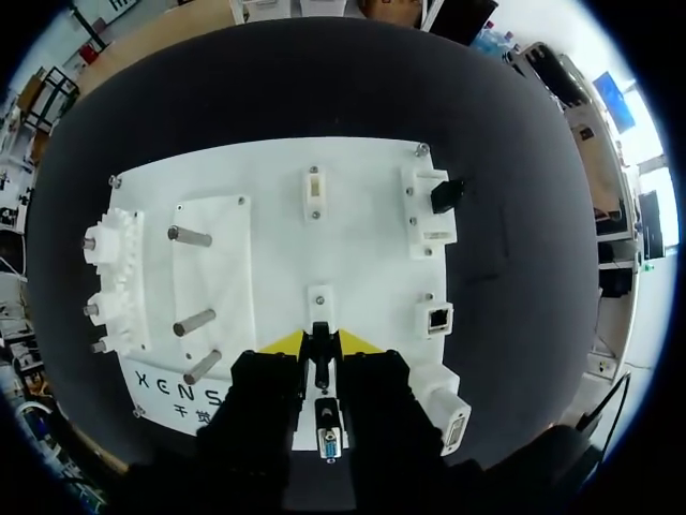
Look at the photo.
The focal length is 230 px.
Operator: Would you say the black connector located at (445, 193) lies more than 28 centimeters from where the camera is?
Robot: No
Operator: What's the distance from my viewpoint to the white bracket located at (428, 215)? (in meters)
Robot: 0.134 meters
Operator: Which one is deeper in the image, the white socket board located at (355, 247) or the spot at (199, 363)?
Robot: The white socket board located at (355, 247)
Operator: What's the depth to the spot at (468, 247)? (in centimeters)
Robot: 16.7 centimeters
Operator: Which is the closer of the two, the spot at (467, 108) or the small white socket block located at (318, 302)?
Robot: The small white socket block located at (318, 302)
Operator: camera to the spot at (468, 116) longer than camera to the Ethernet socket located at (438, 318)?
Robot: Yes
